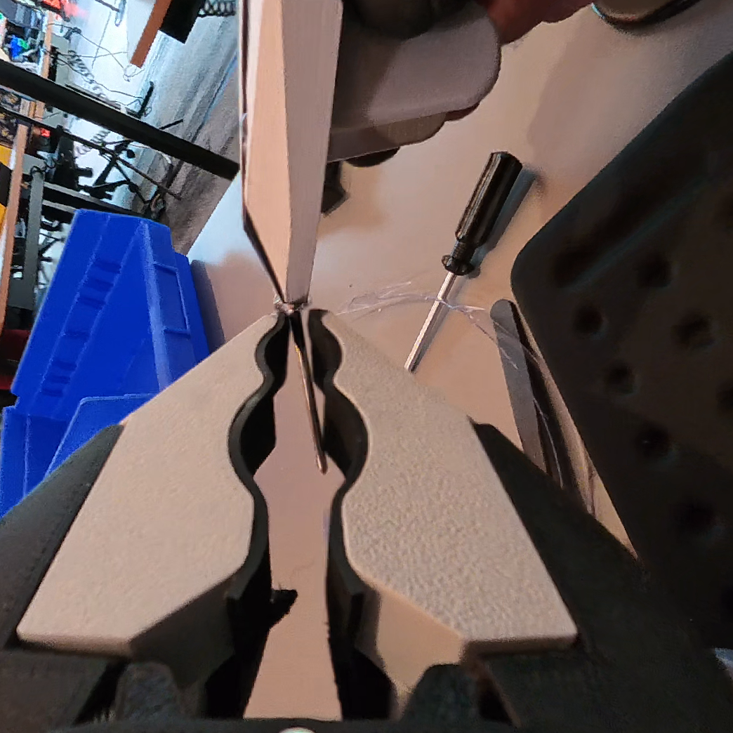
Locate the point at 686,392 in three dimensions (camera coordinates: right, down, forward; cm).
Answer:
(8.3, 0.7, 16.2)

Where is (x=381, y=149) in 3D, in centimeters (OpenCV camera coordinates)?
(0.3, -6.2, 16.4)

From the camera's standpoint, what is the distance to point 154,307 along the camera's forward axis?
413 mm

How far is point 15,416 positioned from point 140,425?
0.61 meters

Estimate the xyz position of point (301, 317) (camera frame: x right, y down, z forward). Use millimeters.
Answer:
(-17, -12, 136)

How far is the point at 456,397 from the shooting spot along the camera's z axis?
24.7 cm

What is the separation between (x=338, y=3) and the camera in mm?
111

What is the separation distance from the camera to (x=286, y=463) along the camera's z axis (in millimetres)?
332

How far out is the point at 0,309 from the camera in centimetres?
188.9

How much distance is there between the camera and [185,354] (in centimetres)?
39.3

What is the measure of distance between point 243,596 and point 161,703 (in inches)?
0.62

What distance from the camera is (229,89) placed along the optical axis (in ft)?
8.42

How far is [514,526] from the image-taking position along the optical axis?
3.12 inches

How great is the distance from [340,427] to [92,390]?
1.888 ft

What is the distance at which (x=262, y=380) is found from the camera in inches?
4.11
